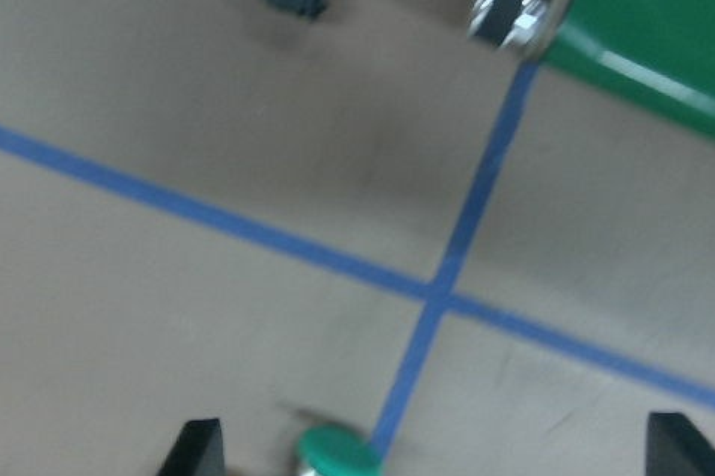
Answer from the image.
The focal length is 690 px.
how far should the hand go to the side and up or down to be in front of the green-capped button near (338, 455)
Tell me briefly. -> Translate 29 millimeters to the left and 72 millimeters down.
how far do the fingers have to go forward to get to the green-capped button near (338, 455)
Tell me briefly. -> About 124 millimeters, forward only.
